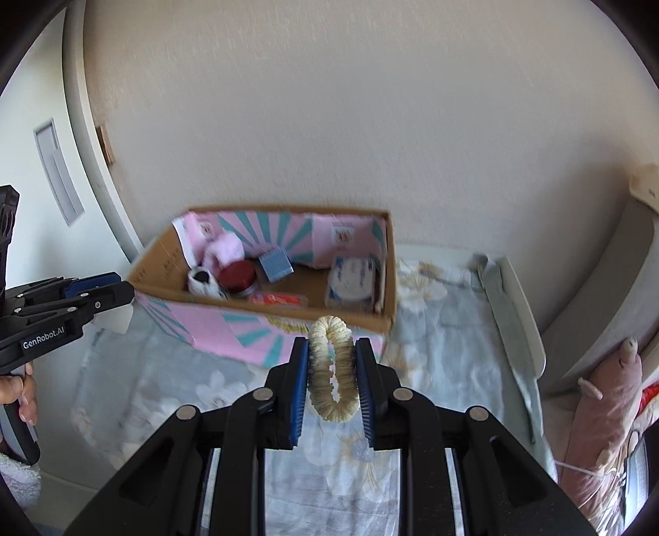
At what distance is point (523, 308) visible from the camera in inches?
10.54

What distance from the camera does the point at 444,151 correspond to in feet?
0.839

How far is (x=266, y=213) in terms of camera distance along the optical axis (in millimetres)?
340

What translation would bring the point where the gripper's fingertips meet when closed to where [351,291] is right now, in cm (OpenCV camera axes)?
(2.8, -2.1, 17.6)

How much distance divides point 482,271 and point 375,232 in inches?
7.58

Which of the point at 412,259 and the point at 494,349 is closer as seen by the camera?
the point at 494,349

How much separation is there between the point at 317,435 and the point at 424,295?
0.770 feet

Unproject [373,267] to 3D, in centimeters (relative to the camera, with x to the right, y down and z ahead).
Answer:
(6.1, -1.4, 32.9)

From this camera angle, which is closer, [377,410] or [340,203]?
[377,410]

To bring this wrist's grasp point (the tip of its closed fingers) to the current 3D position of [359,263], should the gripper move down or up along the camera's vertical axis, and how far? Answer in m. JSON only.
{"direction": "up", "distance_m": 0.056}

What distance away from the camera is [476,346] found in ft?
0.903

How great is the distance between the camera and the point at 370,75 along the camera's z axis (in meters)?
0.211

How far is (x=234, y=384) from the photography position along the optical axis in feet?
0.869

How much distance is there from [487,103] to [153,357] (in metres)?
0.545

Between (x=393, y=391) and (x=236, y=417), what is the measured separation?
51mm

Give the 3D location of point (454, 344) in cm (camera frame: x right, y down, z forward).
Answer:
(16.0, 8.4, 28.2)

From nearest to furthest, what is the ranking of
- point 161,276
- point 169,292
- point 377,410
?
point 377,410 < point 169,292 < point 161,276

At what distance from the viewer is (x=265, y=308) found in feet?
0.696

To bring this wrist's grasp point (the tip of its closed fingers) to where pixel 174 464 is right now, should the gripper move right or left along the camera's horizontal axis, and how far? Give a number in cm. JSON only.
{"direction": "left", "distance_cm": 4.0}

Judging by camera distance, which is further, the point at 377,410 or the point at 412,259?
the point at 412,259

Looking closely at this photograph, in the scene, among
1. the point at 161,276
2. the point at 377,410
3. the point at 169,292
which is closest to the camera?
the point at 377,410

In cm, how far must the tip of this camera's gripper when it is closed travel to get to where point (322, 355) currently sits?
1.7

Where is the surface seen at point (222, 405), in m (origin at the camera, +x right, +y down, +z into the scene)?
(-0.120, 0.146, 0.245)

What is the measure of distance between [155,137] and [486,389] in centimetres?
58.0

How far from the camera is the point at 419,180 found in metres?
0.291

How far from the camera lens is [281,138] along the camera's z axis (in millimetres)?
282

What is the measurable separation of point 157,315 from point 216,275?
0.114 metres
